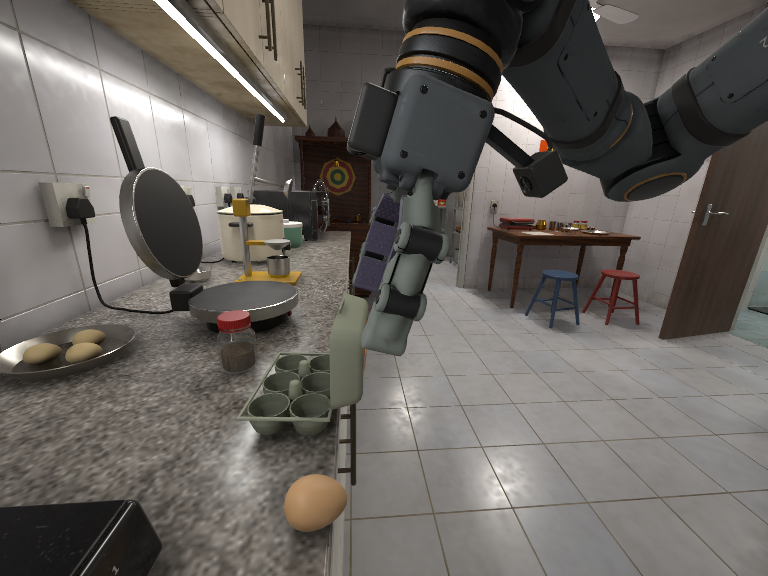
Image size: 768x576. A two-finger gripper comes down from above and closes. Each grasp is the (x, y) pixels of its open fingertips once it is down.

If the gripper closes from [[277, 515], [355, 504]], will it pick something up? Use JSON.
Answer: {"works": true}

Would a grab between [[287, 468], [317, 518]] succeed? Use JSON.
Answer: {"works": false, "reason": "finger_hits_object"}

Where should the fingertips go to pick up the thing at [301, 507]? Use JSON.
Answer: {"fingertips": [[289, 484], [346, 547]]}

